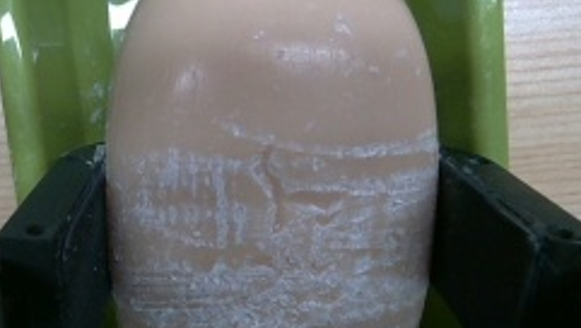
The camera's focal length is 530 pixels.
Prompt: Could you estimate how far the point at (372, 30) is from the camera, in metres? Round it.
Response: Maybe 0.07 m.

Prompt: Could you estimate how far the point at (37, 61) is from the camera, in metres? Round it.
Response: Maybe 0.09 m.

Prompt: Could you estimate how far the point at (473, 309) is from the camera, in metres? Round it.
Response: Maybe 0.08 m.

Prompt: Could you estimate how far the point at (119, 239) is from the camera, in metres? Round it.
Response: Maybe 0.08 m.

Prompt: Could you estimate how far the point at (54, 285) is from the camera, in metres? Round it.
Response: Maybe 0.06 m.

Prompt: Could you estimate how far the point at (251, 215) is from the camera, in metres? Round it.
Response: Maybe 0.07 m.

